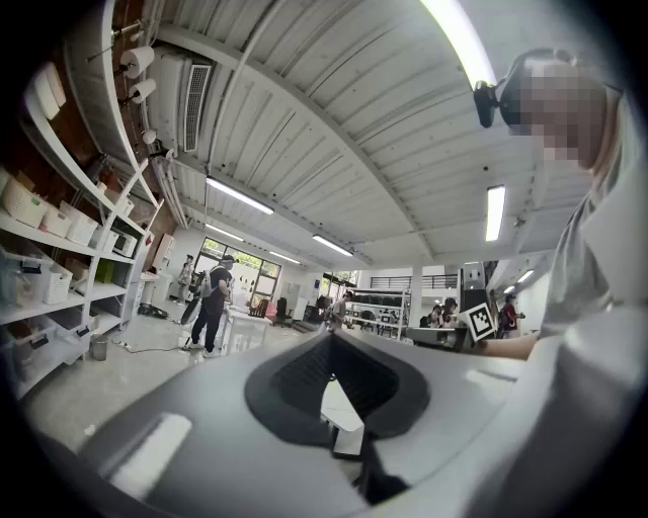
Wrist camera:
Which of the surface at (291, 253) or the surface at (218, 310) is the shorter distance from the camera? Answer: the surface at (218, 310)
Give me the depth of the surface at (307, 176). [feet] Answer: ~7.0 feet
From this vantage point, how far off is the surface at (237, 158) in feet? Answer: ~6.2 feet
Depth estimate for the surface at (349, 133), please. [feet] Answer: ~4.5 feet
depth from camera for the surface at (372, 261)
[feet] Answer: ~15.6 feet
